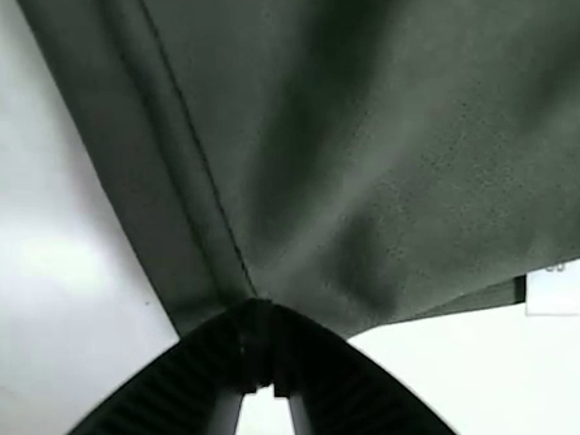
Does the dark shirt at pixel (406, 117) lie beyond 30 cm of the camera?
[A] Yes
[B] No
B
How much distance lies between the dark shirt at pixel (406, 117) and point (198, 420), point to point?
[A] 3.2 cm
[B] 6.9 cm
B
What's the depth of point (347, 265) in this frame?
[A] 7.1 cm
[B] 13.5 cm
B
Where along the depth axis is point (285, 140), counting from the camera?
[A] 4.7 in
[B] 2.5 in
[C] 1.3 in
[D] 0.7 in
A
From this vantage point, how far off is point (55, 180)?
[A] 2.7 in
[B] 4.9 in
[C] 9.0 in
B
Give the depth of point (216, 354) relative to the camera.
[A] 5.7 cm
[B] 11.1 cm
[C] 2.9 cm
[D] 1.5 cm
B
